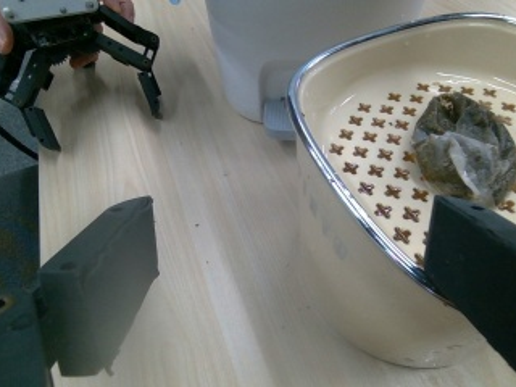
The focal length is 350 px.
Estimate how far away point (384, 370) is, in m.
0.202
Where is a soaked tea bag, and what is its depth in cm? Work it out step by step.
Pixel: (465, 147)
Edges: (418, 124), (513, 181)
Size in pixels = √((513 − 418)² + (181 − 124)²) = 111 px
Actual size ≈ 4.5 cm
Distance from the camera = focal length × actual size ÷ size in pixels = 350 × 4.5 ÷ 111 = 14.2 cm
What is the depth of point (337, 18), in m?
0.228
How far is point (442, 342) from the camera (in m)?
0.146
